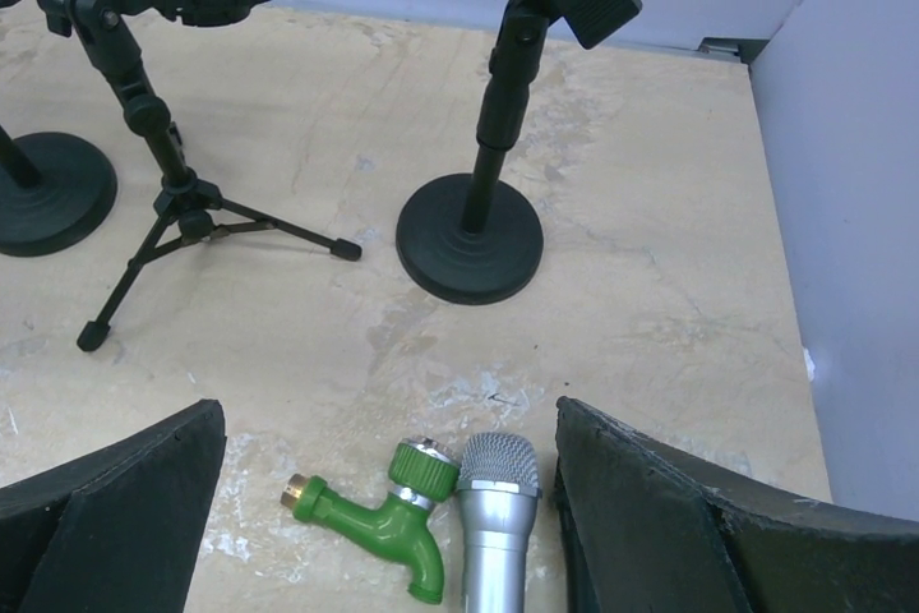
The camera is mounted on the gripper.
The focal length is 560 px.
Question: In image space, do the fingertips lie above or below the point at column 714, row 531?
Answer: The fingertips appear above the point at column 714, row 531 in the 2D image.

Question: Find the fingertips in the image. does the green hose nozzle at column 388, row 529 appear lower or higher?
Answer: In the image, the green hose nozzle at column 388, row 529 appears lower than the fingertips.

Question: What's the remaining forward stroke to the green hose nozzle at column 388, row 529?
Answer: Estimated 4.4 centimetres.

